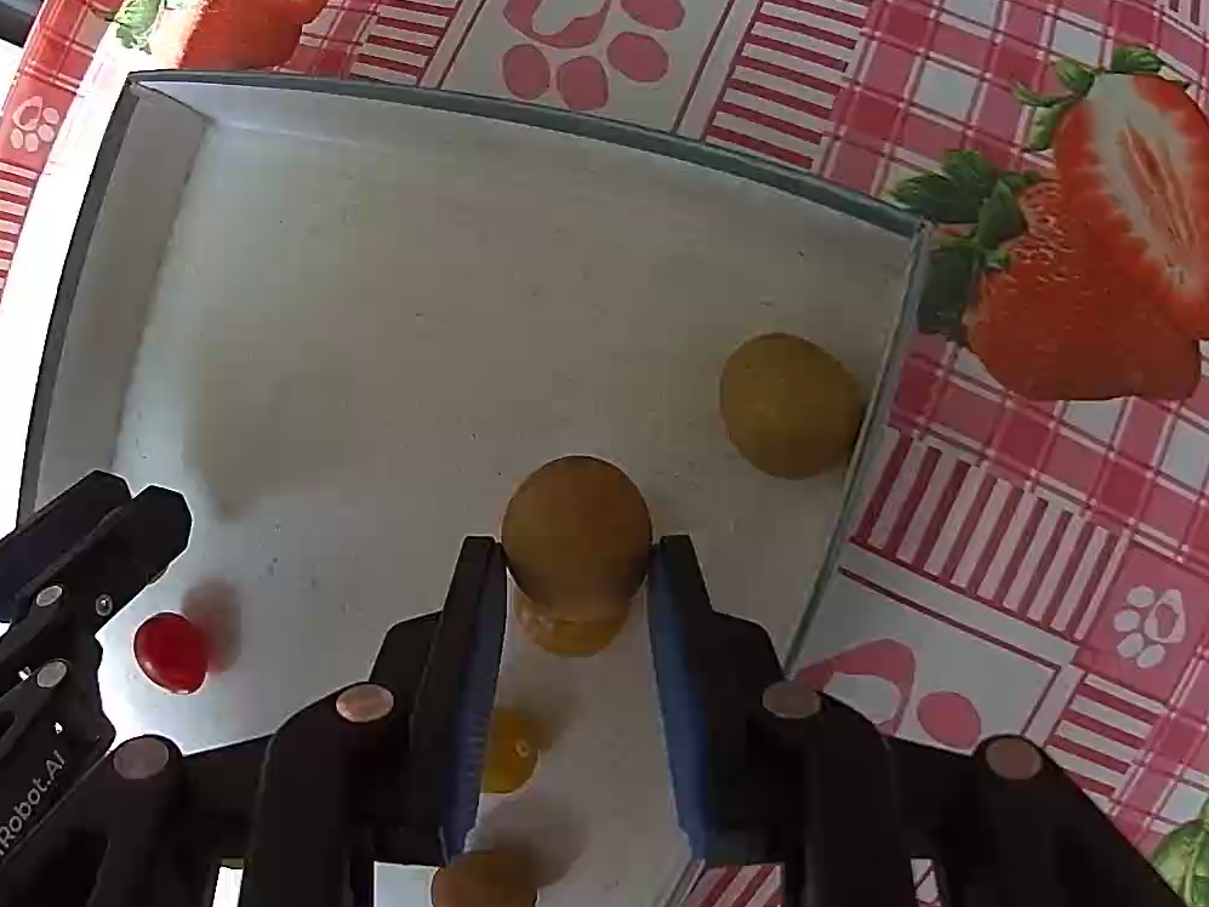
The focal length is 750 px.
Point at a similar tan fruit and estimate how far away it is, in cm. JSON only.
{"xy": [790, 404], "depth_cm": 12.6}
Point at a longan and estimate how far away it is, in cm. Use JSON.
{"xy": [575, 524], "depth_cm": 11.4}
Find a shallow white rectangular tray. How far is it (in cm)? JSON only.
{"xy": [301, 300], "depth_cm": 18.5}
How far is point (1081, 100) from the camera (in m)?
0.13
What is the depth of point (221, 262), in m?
0.20
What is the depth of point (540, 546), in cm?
11.4
